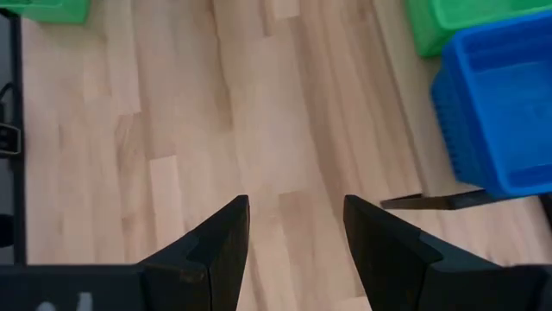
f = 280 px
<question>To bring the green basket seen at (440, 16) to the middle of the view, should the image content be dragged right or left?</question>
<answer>left</answer>
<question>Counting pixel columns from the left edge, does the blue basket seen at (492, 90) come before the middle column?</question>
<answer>no</answer>
